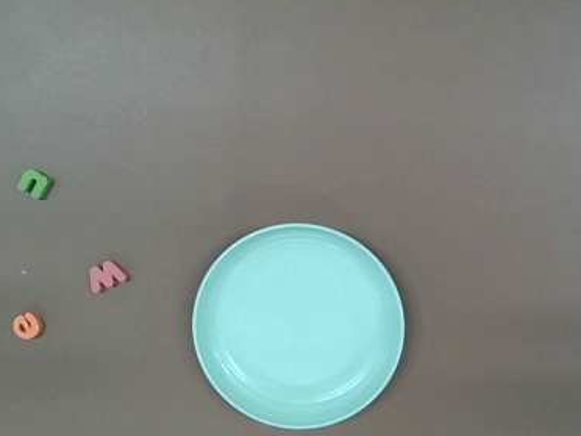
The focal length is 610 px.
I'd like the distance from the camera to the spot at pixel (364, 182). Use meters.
0.568 m
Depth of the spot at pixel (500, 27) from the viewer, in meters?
0.542 m
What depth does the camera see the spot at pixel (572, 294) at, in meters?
0.557 m
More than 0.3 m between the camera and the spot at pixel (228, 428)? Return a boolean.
True
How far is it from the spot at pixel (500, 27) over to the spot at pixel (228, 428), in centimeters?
46.6 cm
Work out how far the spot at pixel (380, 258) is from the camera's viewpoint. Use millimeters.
573 mm
